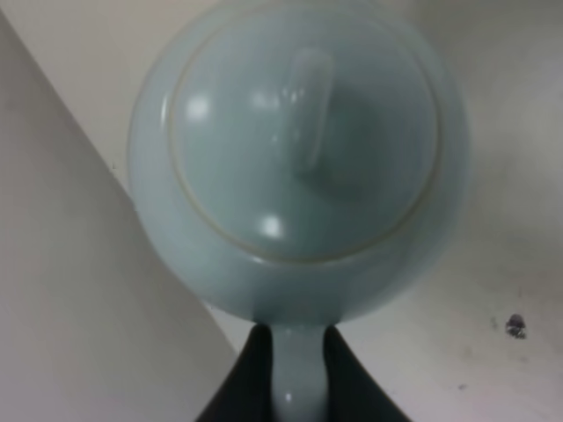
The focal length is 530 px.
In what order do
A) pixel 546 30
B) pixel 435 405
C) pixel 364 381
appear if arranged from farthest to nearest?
pixel 435 405, pixel 546 30, pixel 364 381

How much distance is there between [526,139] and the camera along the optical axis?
0.669 feet

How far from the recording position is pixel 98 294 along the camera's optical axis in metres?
0.349

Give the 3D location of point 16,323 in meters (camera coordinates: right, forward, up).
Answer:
(-0.162, 0.324, -0.067)

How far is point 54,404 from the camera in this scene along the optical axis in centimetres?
32.5

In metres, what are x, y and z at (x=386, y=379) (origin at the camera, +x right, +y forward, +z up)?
(0.062, 0.330, -0.103)

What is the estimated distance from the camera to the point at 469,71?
0.208 m

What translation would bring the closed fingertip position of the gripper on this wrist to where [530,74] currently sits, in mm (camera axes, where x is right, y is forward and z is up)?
(84, 69, 79)

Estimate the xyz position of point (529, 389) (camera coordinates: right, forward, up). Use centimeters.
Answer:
(11.7, 25.9, -8.5)

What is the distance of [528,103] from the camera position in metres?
0.197

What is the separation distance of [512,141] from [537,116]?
1.4 cm

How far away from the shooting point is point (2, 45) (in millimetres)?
363

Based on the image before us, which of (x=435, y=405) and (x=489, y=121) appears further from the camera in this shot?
(x=435, y=405)

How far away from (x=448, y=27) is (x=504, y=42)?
2.2 centimetres

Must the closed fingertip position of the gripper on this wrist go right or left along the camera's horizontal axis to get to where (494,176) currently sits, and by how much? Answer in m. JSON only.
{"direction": "right", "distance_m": 0.082}

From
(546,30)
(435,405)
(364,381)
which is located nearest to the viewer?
(364,381)

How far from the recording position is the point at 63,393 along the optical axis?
32.9cm

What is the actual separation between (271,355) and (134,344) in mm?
275

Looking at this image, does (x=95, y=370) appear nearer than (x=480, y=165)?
No

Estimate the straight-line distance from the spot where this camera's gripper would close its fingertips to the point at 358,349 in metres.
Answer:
0.221

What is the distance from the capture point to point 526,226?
0.218 metres

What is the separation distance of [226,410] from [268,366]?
0.052ft

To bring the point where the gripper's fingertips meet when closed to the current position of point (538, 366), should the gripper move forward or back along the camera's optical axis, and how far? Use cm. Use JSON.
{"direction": "forward", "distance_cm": 12.4}

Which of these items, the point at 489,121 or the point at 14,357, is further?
the point at 14,357

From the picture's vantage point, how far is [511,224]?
0.223 metres

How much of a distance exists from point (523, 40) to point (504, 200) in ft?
0.212
